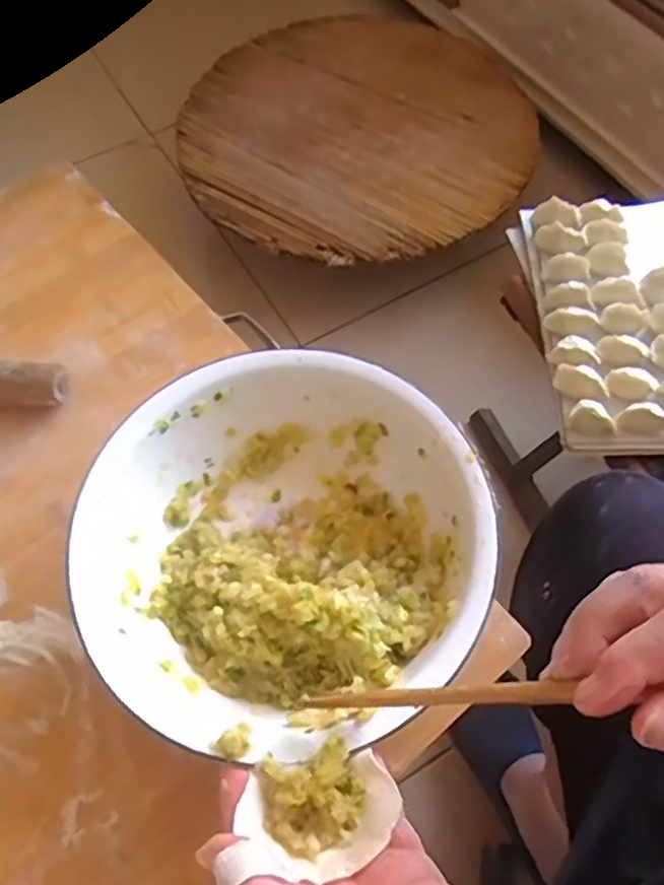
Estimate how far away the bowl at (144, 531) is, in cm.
39.8
